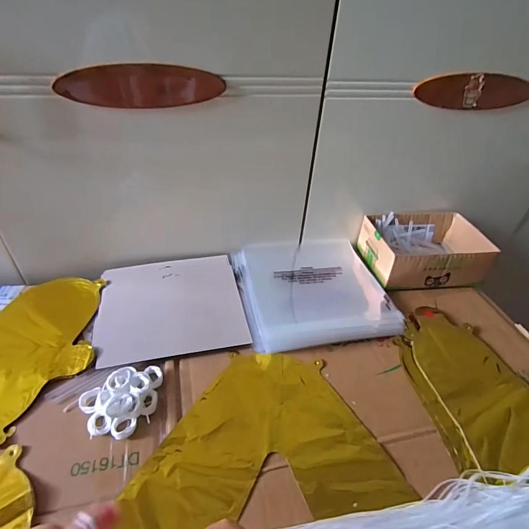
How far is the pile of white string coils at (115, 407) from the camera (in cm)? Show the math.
Opposite edges: (87, 428), (163, 376)
Physical span ≈ 10.2 cm
Span in the image = √((163 − 87)² + (428 − 376)²) = 92 px
Focal length ≈ 350 px
Distance = focal length × physical span ÷ span in the image = 350 × 10.2 ÷ 92 = 38.8 cm
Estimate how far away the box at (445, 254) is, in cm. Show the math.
Opposite edges: (360, 254), (497, 246)
Physical span ≈ 23.2 cm
Span in the image = √((497 − 360)² + (254 − 246)²) = 137 px
Distance = focal length × physical span ÷ span in the image = 350 × 23.2 ÷ 137 = 59.3 cm
